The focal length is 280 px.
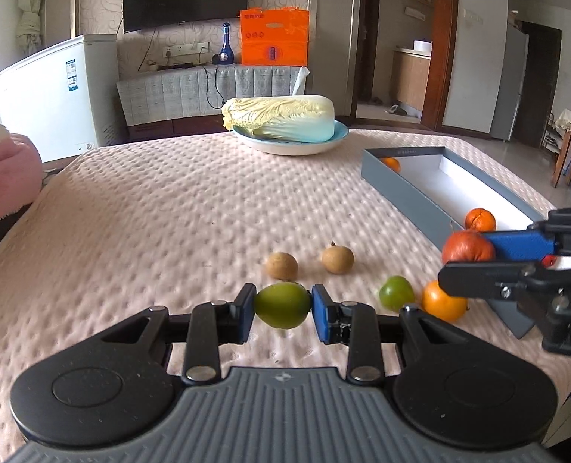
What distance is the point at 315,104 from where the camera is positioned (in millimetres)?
423

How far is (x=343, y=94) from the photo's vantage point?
6.582ft

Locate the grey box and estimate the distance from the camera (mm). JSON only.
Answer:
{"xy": [404, 182], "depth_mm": 291}

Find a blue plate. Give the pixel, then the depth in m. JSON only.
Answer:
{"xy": [340, 135], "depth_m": 0.449}

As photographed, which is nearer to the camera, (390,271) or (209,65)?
(390,271)

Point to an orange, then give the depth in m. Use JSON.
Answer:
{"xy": [443, 305], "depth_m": 0.179}

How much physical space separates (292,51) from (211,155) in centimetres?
139.7

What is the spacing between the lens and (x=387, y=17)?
2.509 m

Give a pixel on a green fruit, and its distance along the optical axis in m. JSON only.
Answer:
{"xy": [282, 305], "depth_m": 0.139}

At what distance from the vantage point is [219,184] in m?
0.352

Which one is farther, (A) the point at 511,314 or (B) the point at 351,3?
(B) the point at 351,3

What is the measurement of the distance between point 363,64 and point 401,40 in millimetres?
659

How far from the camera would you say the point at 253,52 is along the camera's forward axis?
1424 mm

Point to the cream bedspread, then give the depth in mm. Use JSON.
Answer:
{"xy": [173, 215], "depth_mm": 292}

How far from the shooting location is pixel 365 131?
1.876ft

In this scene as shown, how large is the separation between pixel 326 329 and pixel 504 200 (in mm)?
366

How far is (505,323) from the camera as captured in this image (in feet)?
0.586

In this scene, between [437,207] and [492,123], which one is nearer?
[437,207]

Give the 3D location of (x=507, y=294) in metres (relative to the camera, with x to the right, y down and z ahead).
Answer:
(0.094, 0.027, 0.088)

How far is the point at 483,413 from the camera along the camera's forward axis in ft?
0.127

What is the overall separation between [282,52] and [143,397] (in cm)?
177.7

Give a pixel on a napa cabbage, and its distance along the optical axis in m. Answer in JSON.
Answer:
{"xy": [281, 118], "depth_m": 0.427}

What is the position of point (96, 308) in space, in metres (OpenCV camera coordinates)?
(-0.155, 0.065, 0.186)
